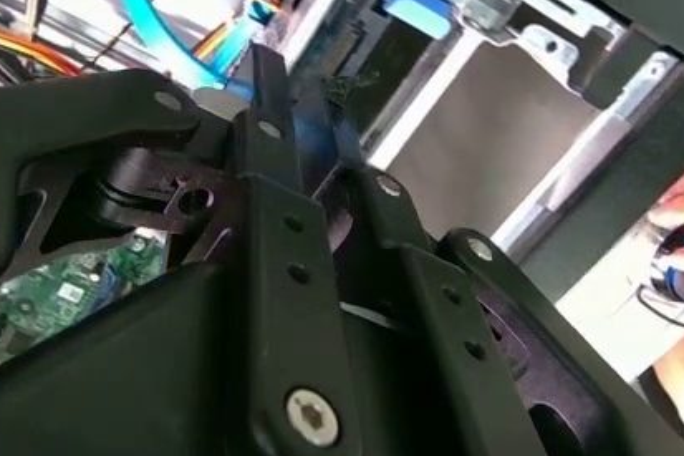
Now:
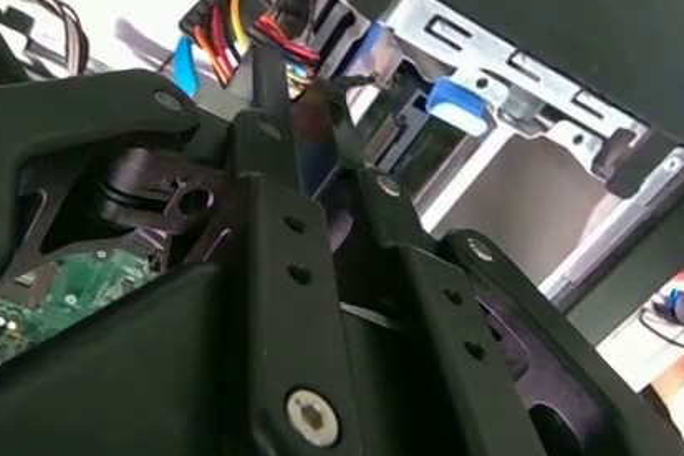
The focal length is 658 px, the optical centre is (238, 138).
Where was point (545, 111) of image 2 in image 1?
[516, 20]
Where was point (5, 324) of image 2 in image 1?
out of view
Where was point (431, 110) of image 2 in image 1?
[389, 10]
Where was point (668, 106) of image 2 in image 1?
out of view
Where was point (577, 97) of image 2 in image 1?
out of view
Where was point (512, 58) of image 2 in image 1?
out of view
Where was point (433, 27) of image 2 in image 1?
out of view
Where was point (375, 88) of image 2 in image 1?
out of view
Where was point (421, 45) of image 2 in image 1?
out of view
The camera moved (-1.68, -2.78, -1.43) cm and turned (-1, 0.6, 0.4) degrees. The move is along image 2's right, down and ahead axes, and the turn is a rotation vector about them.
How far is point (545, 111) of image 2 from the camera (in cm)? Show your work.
Match in image 1: (516, 20)
Lens distortion: small
With the camera's turn undone = (516, 20) rotated by (1, -0.6, -0.4) degrees = (508, 7)
Shift in y = 7 - 111 = -104 px
Pixels from centre = 7 - 138 = -131 px
Depth = (focal length * move down - pixels from centre * move ahead) / shift = (658 * (-2.78) - (-131) * (-1.43)) / (-104) = (-1829.24 - 187.33) / (-104) = -2016.57 / (-104) = 19.4 cm
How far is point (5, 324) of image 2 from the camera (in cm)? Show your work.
Match in image 1: out of view, so can't triangulate
Depth: about 40.3 cm
